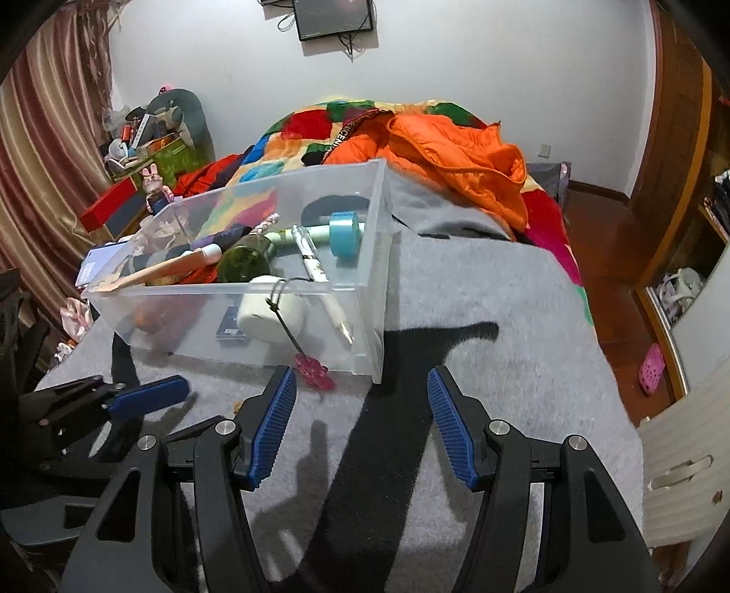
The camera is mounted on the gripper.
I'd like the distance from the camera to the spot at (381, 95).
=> about 128.1 cm
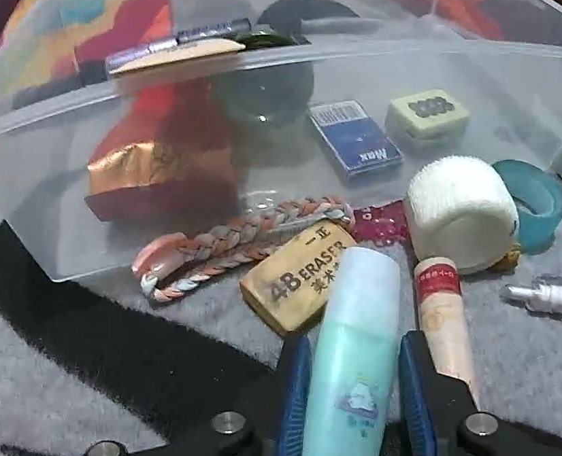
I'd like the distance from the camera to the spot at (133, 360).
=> about 12.3 cm
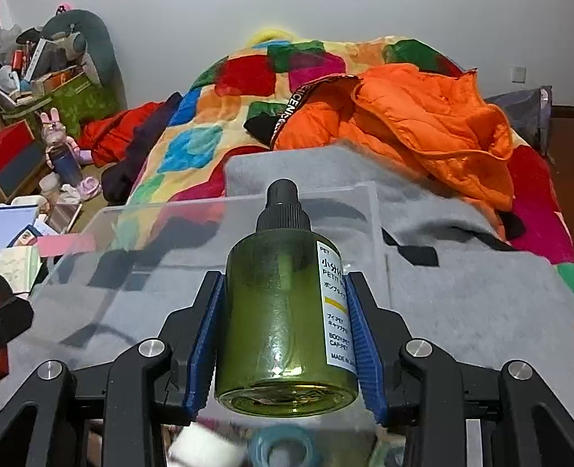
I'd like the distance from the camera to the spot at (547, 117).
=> about 118.7 cm
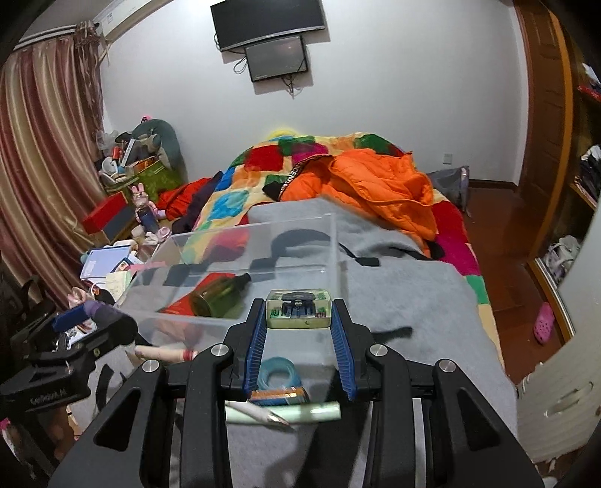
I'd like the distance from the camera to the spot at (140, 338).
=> about 25.4 cm
